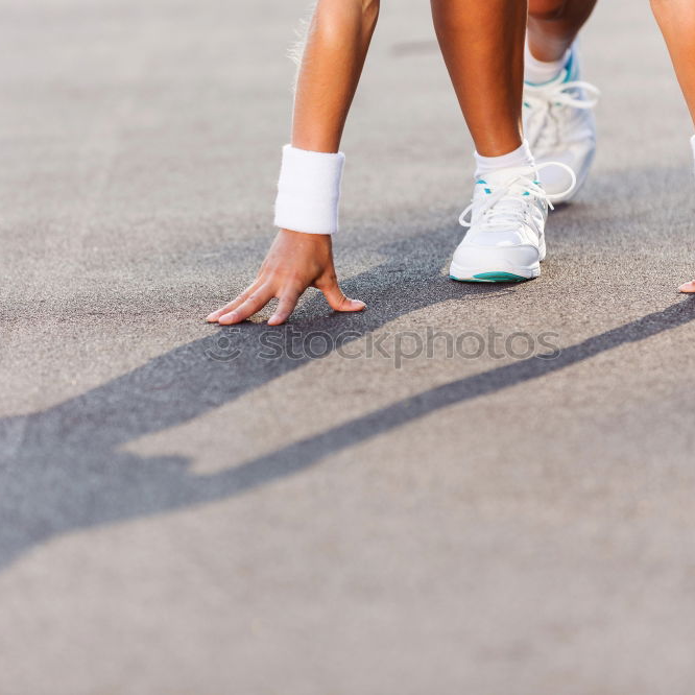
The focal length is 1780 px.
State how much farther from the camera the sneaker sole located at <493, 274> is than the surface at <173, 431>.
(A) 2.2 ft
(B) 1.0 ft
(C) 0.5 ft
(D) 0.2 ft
B
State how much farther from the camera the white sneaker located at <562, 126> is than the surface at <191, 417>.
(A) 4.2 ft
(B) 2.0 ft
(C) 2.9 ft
B
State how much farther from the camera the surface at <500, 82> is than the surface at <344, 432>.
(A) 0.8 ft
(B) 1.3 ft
B
